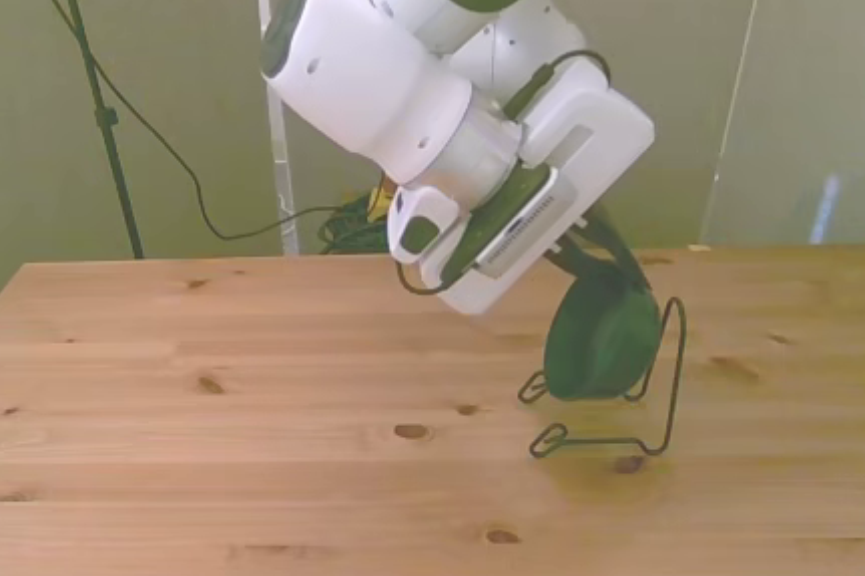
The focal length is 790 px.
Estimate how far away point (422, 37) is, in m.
0.540
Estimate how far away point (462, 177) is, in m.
0.530
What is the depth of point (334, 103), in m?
0.501
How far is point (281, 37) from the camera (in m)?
0.491
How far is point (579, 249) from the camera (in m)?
0.602
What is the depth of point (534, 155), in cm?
54.9
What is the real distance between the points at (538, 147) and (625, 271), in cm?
13.4
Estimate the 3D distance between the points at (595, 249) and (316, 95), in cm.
24.6
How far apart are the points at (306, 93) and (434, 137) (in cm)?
8.7
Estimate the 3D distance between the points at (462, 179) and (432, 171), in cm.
2.1
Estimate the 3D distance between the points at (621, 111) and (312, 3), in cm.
21.6
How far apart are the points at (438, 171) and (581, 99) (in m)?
0.106
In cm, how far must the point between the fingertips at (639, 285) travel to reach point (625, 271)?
2.9
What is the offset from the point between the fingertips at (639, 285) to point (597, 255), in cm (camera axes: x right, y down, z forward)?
-3.7, -2.3, -1.3
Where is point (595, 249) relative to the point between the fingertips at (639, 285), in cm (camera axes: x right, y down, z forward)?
-4.4, -2.6, -3.3
